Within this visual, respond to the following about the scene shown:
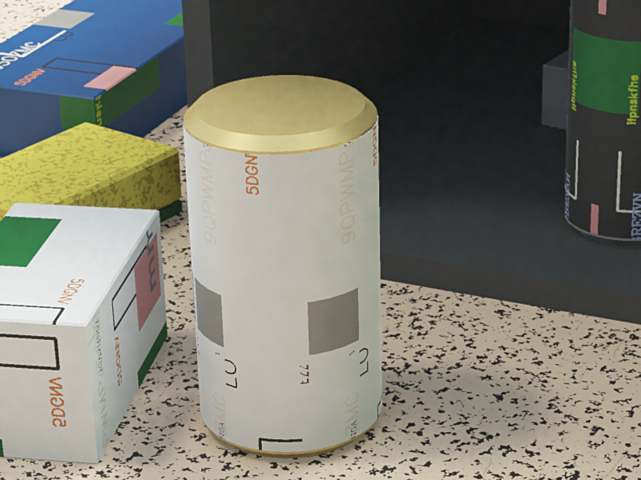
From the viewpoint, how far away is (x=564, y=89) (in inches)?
35.65

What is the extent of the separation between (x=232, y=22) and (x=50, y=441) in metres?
0.219

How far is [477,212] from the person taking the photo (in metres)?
0.828

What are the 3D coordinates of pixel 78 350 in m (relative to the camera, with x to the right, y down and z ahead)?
(-0.083, 0.038, 0.651)

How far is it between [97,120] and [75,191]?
0.100 meters

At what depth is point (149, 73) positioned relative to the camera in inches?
37.34

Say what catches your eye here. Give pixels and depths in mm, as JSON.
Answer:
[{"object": "box", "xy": [75, 325], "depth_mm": 648}]

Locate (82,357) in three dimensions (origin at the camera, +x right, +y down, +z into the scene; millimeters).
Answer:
(-81, 40, 652)

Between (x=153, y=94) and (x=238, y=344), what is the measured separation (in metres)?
0.327

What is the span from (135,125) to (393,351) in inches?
10.04

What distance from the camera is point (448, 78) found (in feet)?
3.229

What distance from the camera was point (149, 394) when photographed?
2.348 feet

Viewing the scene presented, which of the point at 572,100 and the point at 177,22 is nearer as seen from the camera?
the point at 572,100

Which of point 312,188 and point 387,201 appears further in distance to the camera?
point 387,201

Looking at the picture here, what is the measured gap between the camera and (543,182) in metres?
0.857

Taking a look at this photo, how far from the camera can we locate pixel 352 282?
0.648 metres

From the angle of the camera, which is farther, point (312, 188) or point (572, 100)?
point (572, 100)

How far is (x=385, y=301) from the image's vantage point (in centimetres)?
78.1
